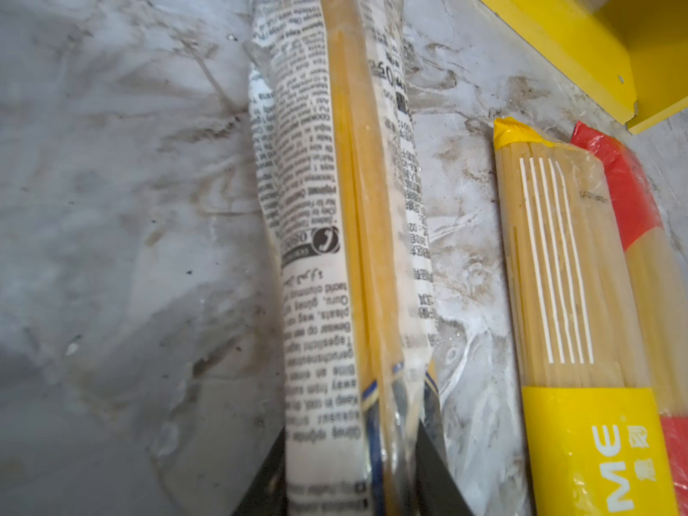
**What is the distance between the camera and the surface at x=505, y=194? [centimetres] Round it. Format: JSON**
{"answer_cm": 17}

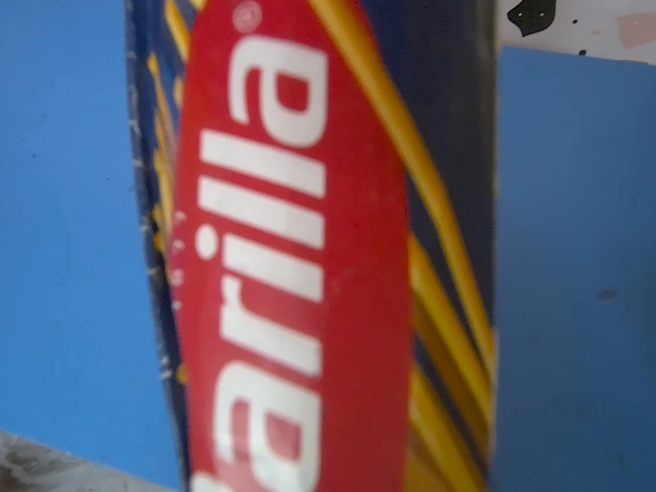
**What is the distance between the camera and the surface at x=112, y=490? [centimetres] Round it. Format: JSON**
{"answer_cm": 25}

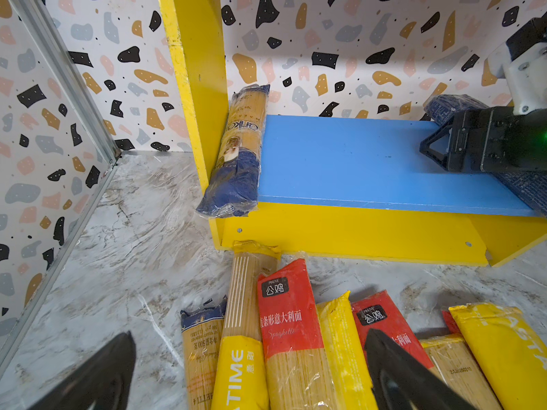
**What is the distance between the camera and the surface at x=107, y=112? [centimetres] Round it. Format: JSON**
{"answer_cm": 52}

